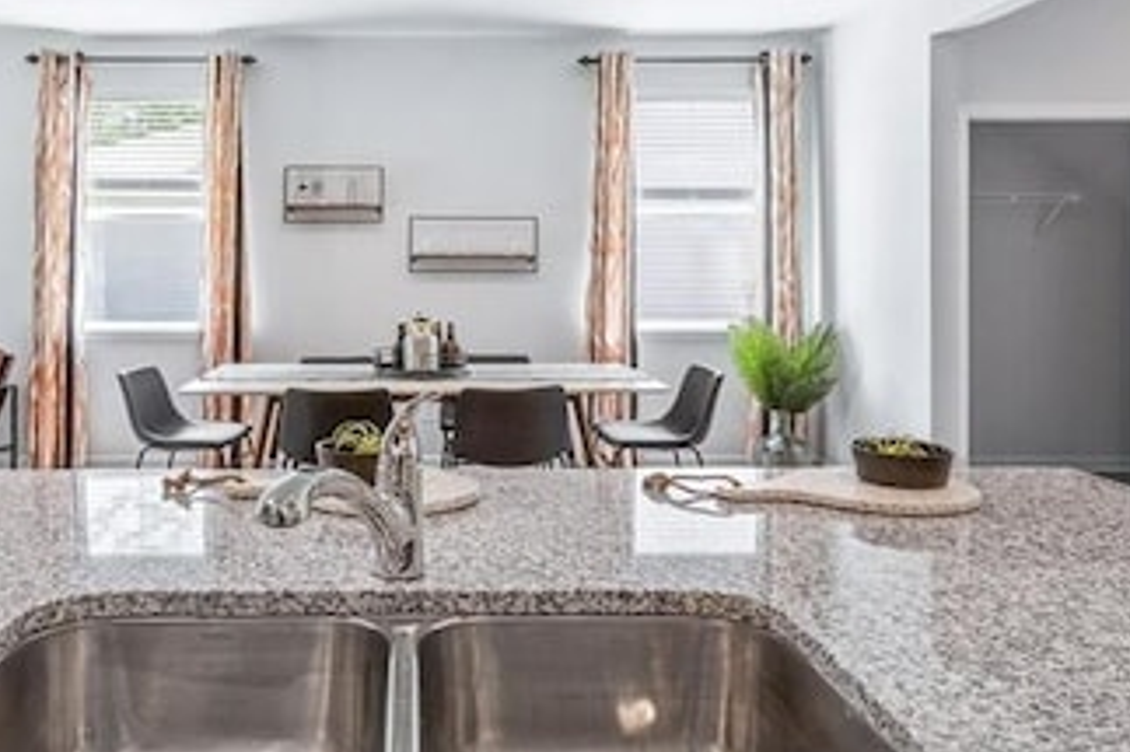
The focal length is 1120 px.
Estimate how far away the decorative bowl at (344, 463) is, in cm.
166.9
